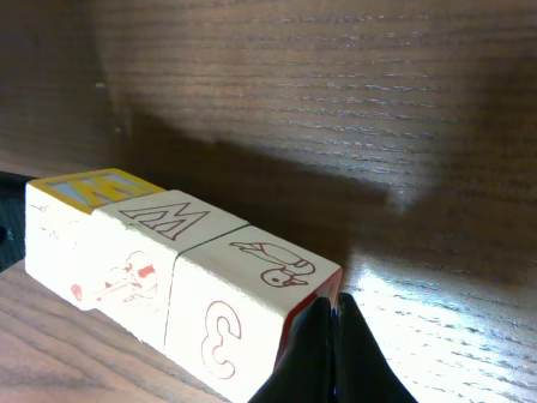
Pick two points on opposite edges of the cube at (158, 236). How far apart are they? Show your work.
Actual size ≈ 3.9 cm
Edge pixels: (111, 317), (184, 193)
Apparent size = sqrt((184 - 111)^2 + (317 - 193)^2) = 144 px
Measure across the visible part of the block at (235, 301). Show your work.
Actual size ≈ 3.8 cm
Edge pixels: (183, 366), (285, 241)
Apparent size = sqrt((285 - 183)^2 + (366 - 241)^2) = 161 px
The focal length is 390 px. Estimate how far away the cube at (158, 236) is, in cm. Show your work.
Depth = focal length * actual size / apparent size = 390 * 3.9 / 144 = 10.6 cm
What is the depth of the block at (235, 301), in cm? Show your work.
Depth = focal length * actual size / apparent size = 390 * 3.8 / 161 = 9.2 cm
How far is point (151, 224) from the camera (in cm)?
9.9
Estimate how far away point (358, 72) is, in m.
0.107
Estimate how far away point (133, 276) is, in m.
0.095
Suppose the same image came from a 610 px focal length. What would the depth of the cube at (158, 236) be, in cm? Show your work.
Depth = focal length * actual size / apparent size = 610 * 3.9 / 144 = 16.5 cm
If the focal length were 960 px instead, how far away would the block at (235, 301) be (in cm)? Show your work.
Depth = focal length * actual size / apparent size = 960 * 3.8 / 161 = 22.7 cm
